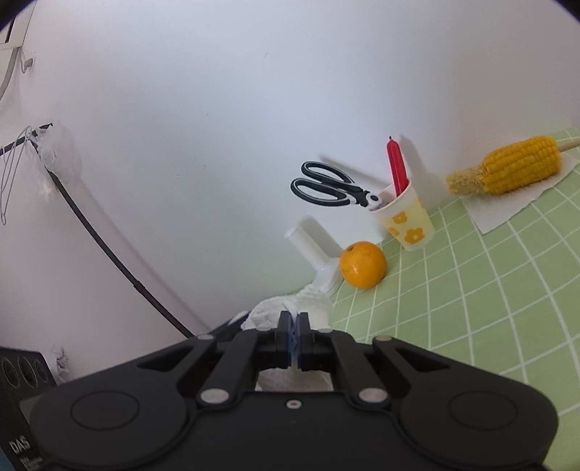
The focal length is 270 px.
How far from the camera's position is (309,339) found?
9.7 centimetres

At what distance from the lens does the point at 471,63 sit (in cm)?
23.8

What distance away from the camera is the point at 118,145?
0.520 metres

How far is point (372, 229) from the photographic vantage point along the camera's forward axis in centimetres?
44.0

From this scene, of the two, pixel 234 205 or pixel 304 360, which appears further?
pixel 234 205

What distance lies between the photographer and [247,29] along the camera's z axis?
31.0cm

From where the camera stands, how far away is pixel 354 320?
330 millimetres

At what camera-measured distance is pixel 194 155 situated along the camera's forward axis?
0.472 m

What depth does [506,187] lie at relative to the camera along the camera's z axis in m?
0.246

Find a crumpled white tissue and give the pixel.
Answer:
(292,308)

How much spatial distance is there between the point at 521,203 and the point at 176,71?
1.890ft

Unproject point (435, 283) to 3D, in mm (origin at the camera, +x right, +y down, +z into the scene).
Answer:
(150, 33, 264)

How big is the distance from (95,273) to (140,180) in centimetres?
34.9

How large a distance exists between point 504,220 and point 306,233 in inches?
12.03

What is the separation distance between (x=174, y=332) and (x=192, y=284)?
0.207 meters

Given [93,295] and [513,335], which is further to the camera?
[93,295]

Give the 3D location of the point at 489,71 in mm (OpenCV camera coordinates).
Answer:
(265, -249, 232)

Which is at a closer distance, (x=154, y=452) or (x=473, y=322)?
(x=154, y=452)
